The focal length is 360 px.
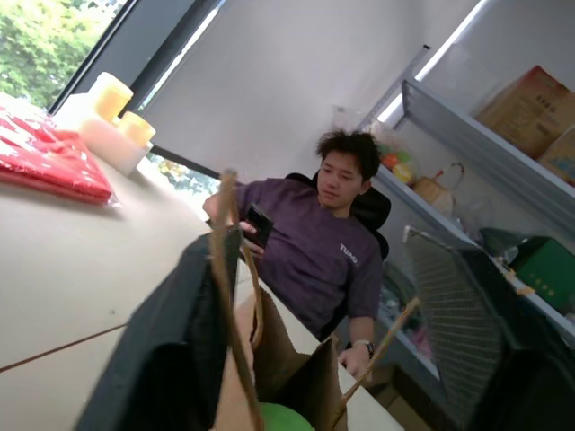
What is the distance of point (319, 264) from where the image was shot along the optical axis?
3.574 ft

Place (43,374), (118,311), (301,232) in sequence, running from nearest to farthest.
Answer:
(43,374), (118,311), (301,232)

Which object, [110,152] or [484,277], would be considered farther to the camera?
[110,152]

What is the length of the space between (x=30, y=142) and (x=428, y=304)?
493mm

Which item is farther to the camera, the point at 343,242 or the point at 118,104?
the point at 343,242

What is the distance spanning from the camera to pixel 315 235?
3.707ft

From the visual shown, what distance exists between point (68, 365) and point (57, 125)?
0.399 metres

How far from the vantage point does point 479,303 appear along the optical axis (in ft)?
0.220

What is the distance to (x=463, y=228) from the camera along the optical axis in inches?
59.42

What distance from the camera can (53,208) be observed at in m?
0.397

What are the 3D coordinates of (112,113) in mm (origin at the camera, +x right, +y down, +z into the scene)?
(-304, -179, 616)

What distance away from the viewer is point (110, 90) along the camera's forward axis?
599mm

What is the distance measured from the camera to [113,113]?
24.34 inches

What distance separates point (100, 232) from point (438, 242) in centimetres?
43.5

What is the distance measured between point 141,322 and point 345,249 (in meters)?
1.100

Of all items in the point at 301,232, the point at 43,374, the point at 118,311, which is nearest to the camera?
the point at 43,374

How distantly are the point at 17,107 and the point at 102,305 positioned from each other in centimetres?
32.1

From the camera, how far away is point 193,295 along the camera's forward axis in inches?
2.62

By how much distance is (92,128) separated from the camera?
583 mm

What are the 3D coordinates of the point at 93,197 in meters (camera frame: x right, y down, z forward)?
(-0.253, -0.024, 0.462)

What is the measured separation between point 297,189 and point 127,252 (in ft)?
2.778

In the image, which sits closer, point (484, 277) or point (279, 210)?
point (484, 277)

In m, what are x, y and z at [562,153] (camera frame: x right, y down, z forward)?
(1.095, -0.249, 1.390)
